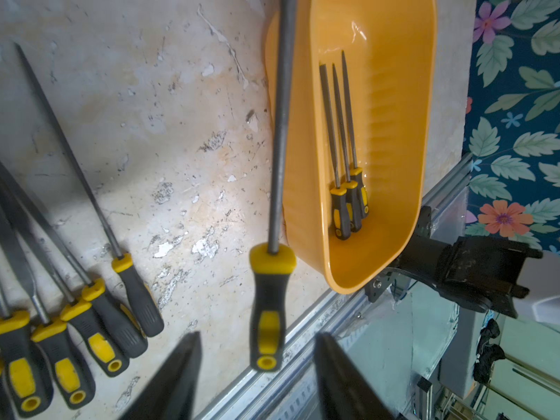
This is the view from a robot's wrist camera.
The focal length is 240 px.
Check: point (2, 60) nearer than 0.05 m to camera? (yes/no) no
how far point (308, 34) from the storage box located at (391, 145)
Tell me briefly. The 3D distance between point (308, 34) and the storage box located at (391, 145) comes to 0.180 m.
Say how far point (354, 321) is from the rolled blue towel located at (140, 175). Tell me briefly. The camera can't see the rolled blue towel from here.
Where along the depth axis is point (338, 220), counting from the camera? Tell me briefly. Point (338, 220) has a depth from the camera of 0.282 m.
